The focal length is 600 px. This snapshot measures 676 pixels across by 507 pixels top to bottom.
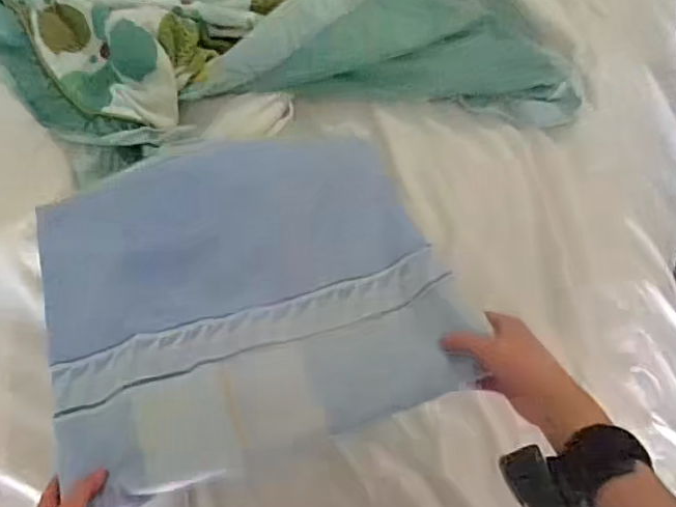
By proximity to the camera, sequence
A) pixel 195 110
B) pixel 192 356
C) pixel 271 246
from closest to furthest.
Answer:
pixel 192 356
pixel 271 246
pixel 195 110

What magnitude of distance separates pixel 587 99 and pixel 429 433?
41.6cm

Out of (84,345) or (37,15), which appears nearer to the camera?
(84,345)

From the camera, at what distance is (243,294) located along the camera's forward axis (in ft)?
2.001

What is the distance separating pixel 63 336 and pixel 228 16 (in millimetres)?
421

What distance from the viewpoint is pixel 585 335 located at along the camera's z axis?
71.3cm

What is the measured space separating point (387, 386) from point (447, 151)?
0.301 meters

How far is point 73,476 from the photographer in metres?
0.491

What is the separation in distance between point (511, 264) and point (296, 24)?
14.74 inches

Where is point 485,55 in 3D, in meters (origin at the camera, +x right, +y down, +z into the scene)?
(0.175, -0.238, 0.725)

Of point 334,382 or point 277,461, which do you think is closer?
point 334,382

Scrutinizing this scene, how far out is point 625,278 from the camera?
0.716 m

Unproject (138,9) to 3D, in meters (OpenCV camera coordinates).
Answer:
(-0.231, -0.283, 0.660)

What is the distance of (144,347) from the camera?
535mm

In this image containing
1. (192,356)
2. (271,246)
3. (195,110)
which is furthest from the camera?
(195,110)

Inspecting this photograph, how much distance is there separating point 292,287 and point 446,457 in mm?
247

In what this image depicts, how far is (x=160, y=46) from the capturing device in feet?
2.189

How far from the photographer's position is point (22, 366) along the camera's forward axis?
24.94 inches

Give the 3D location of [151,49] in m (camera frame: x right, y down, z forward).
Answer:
(-0.216, -0.237, 0.666)

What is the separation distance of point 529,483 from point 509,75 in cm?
45.8

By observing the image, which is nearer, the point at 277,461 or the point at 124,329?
the point at 124,329

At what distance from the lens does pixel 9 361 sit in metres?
0.627

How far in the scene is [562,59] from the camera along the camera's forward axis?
0.711 meters
